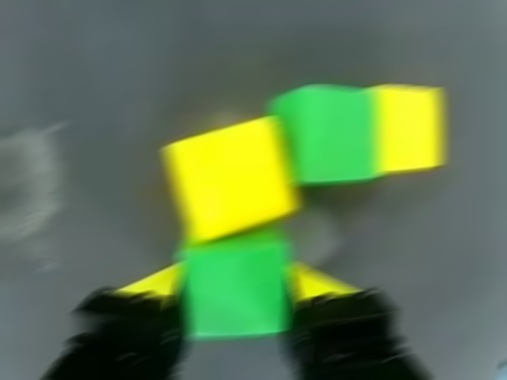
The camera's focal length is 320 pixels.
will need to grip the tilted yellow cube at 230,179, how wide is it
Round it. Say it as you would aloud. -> Three centimetres
